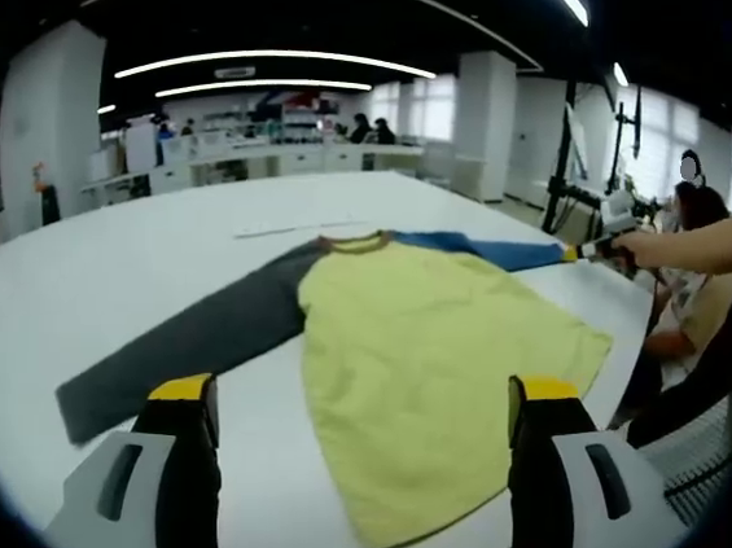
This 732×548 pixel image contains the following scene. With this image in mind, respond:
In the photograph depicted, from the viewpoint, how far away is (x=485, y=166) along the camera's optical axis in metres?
3.756

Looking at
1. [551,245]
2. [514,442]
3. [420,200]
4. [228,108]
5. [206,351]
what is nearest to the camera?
[514,442]

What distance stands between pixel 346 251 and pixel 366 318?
16.3 cm

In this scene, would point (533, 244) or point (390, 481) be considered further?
point (533, 244)

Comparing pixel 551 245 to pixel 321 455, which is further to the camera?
pixel 551 245

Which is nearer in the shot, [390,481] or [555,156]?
[390,481]

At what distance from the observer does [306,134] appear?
4.828m

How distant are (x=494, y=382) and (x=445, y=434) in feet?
0.251

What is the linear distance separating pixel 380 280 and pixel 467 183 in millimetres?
4170

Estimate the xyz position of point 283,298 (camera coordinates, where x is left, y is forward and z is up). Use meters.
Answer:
(0.099, 0.319, -0.030)

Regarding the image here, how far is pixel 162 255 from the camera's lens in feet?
1.310

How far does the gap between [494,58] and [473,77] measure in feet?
1.694

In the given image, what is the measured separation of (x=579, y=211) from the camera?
1.315 m

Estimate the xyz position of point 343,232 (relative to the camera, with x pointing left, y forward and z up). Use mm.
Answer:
(42, 526, 80)

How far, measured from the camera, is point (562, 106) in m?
3.047

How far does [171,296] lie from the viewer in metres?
0.304

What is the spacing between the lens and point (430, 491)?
140 millimetres

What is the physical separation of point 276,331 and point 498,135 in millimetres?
4597

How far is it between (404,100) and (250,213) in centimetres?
595.2

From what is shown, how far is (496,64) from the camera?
3.033 m

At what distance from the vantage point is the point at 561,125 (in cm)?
318.4

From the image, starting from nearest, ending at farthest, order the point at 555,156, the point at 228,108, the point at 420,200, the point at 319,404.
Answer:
the point at 319,404 < the point at 420,200 < the point at 555,156 < the point at 228,108

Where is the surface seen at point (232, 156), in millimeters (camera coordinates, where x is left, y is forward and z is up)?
(1126, 1975, 988)
